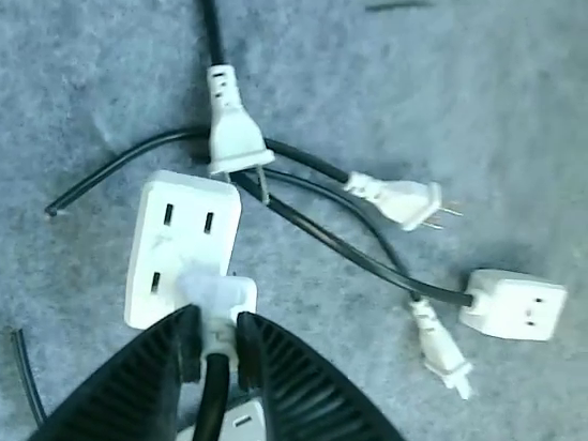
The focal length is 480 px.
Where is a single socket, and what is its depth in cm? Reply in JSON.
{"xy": [517, 306], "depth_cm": 22.8}
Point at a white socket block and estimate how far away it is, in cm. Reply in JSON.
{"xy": [176, 248], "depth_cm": 14.5}
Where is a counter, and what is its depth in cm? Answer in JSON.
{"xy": [11, 95], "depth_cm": 15.9}
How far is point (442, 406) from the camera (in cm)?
25.0
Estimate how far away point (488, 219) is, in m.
0.239
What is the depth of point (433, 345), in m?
0.224
